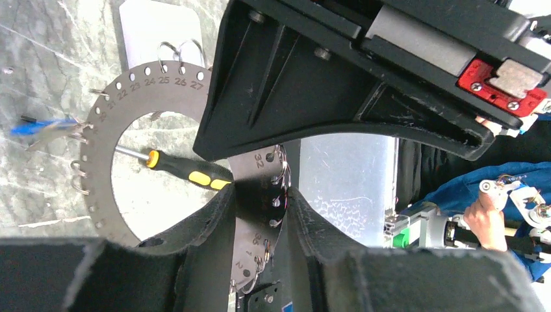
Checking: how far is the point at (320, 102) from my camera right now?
Around 10.6 cm.
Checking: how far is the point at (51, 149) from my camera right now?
Around 22.3 cm.
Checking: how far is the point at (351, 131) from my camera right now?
Around 9.9 cm.
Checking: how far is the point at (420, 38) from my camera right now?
Around 7.7 cm.
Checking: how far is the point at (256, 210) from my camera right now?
Around 14.0 cm.
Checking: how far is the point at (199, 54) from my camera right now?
Around 29.1 cm.
